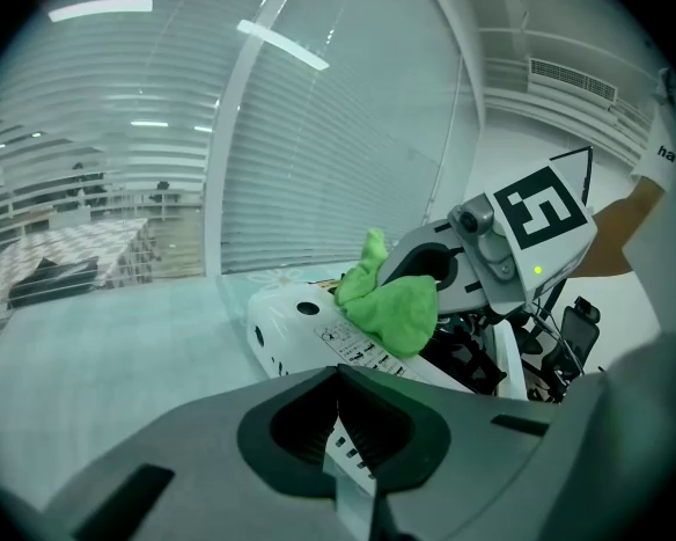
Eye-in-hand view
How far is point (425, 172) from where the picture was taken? The depth is 81.2 centimetres.
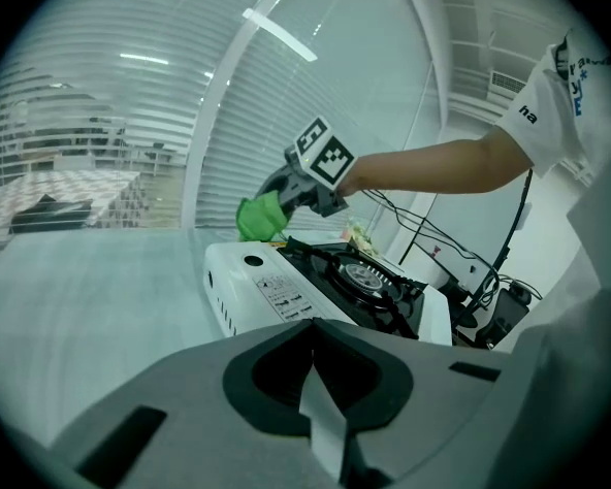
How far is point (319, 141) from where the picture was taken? The depth is 17.4 centimetres.
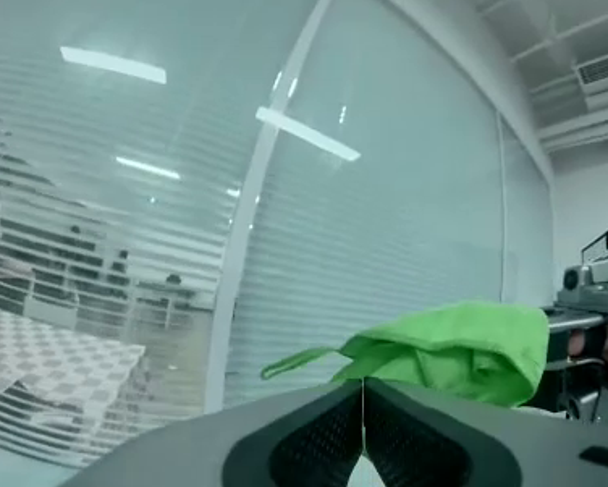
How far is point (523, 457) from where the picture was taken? The depth is 3.0 centimetres.
